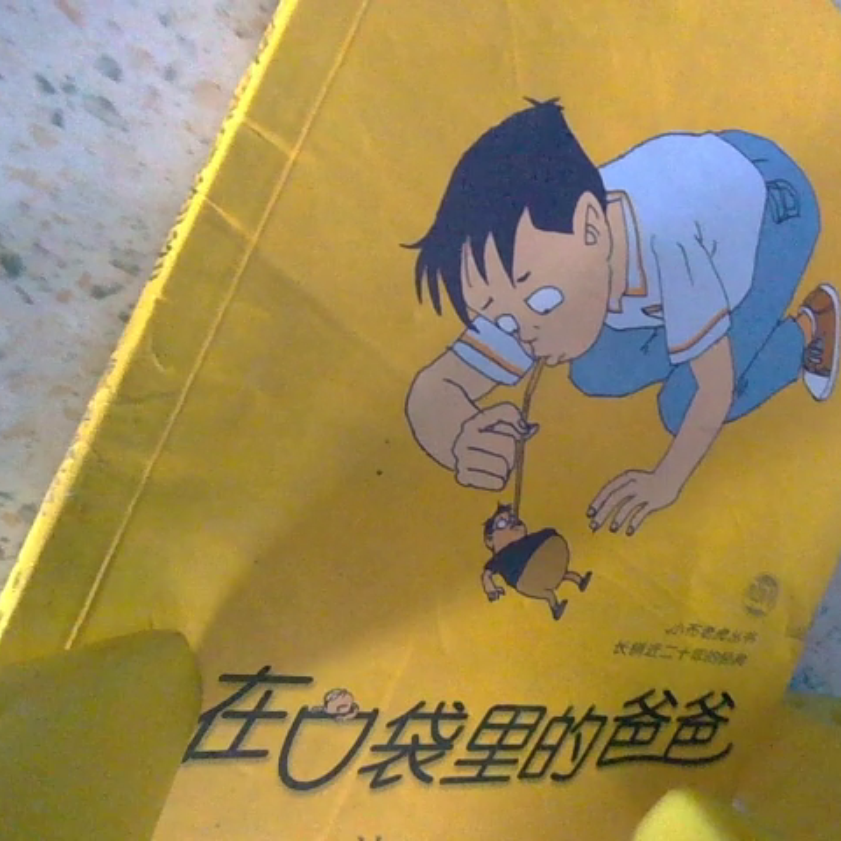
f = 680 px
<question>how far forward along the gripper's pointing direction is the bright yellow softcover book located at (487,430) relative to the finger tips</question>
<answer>0.028 meters</answer>
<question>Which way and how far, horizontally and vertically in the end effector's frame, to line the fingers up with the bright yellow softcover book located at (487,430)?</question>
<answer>left by 0.006 meters, up by 0.022 meters</answer>
